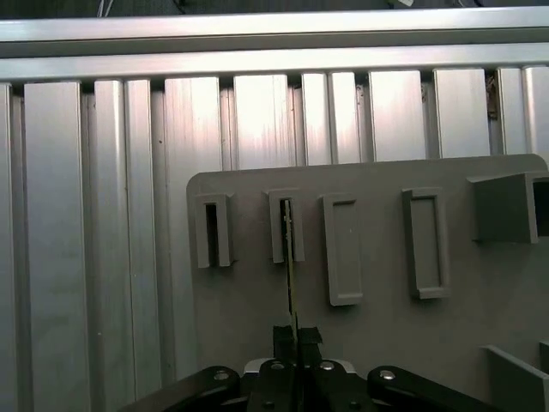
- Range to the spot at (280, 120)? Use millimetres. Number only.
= 198
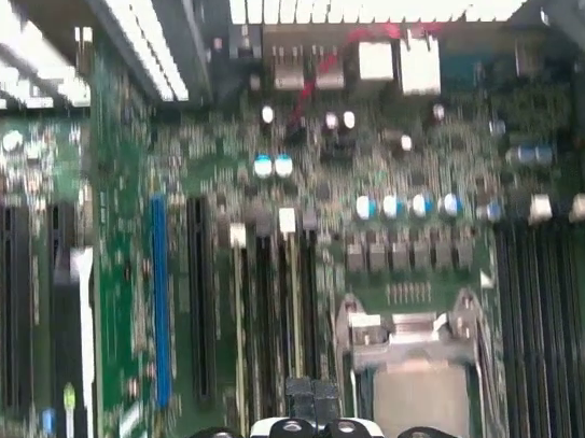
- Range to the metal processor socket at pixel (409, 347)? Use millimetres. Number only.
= 192
